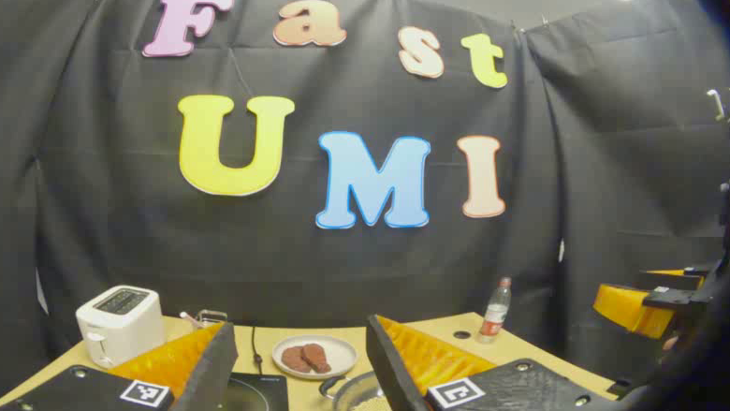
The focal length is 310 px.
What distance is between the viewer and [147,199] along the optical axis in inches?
27.56

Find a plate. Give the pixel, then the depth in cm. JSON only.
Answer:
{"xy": [313, 355], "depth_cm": 64.9}

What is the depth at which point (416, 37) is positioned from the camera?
93.5 cm

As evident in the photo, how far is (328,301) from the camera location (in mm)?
895

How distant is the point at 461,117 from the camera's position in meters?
0.997

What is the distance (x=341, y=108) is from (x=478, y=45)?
71.5 cm

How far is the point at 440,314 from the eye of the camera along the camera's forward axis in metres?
1.028

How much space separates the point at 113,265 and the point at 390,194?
92.8 centimetres

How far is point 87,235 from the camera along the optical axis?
2.078ft

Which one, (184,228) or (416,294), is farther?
(416,294)

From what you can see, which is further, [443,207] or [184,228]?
[443,207]

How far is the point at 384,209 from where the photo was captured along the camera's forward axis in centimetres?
94.3

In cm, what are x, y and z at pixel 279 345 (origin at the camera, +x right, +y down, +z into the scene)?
(-19.9, 42.1, 67.9)

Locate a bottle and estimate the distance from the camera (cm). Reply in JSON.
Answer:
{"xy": [495, 310], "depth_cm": 75.8}

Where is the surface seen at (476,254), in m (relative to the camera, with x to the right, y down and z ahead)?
(0.420, 0.208, 1.050)

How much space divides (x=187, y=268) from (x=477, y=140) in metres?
1.078

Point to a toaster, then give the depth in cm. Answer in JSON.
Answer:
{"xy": [120, 323], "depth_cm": 38.5}

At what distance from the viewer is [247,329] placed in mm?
771

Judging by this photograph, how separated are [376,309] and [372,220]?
342 millimetres
